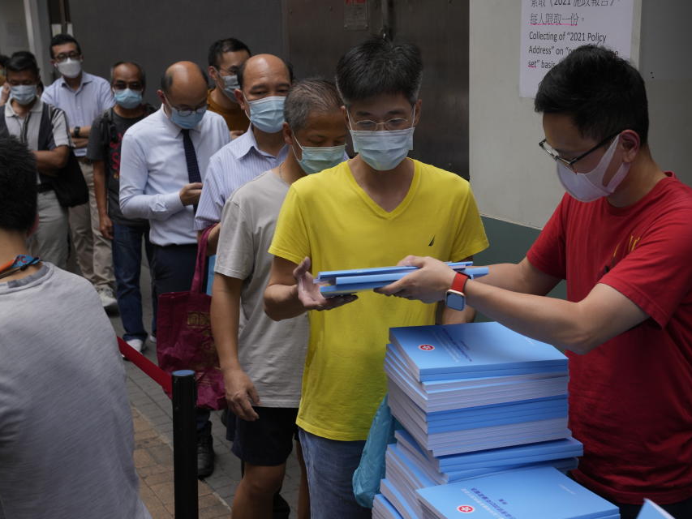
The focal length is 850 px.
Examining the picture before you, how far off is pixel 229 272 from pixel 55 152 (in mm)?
4331

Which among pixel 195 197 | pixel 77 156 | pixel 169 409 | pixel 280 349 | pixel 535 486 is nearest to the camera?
pixel 535 486

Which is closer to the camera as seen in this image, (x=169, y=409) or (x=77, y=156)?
(x=169, y=409)

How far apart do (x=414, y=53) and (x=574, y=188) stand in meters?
0.71

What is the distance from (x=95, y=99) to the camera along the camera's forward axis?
361 inches

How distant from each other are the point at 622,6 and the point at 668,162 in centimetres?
64

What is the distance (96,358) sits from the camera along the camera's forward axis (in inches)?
90.1

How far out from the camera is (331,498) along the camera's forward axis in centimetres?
278

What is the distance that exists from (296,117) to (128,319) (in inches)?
172

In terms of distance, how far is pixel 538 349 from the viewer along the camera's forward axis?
224 centimetres

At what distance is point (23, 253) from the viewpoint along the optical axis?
2273 millimetres

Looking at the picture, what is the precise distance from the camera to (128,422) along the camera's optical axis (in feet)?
8.00

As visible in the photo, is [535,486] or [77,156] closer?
[535,486]

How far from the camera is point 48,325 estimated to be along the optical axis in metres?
2.14

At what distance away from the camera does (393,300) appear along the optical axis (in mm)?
2653

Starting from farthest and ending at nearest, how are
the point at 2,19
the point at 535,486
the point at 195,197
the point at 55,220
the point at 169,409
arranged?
the point at 2,19
the point at 55,220
the point at 169,409
the point at 195,197
the point at 535,486

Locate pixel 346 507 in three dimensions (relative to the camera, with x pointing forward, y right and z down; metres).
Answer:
(2.78, 0.00, 0.81)

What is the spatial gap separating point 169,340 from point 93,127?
3287 millimetres

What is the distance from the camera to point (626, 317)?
6.60 ft

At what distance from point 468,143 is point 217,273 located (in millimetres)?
1849

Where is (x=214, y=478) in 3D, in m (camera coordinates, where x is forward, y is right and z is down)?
(4.93, -0.76, 1.26)

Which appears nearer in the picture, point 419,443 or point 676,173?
point 419,443

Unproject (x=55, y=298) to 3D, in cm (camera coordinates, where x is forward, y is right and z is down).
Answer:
(222, -75, 10)
